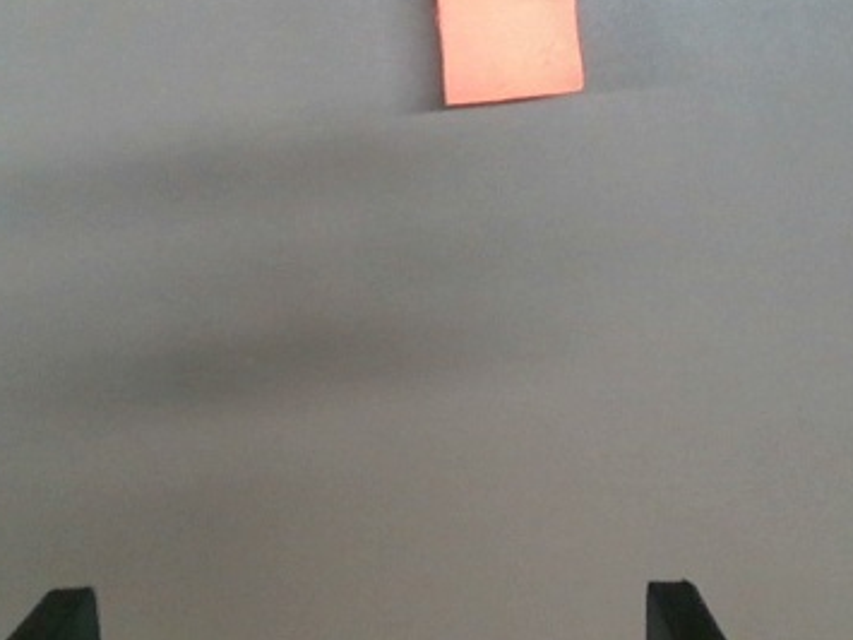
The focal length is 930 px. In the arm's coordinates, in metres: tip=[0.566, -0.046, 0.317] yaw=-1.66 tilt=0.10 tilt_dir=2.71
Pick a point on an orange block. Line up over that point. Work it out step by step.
Orange block: pixel (505, 22)
Going straight down, the gripper lands at: (429, 246)
Offset right in the picture: about 0.036 m
Offset up in the picture: about 0.110 m
Picture right, in the arm's axes = (cos(yaw), sin(yaw)) = (cos(-1.66), sin(-1.66)) = (-0.089, -0.996)
Picture up, in the arm's axes = (-sin(yaw), cos(yaw)) = (0.996, -0.089)
Move = offset right * picture right + offset up * picture up = 0.036 * (-0.089, -0.996) + 0.110 * (0.996, -0.089) = (0.106, -0.046) m
New position = tip + move = (0.566, -0.046) + (0.106, -0.046) = (0.672, -0.092) m
Length of the move = sqrt(0.106^2 + (-0.046)^2) = 0.116 m
Lined up before moving (within 0.02 m)? 0.116 >= 0.02, so no
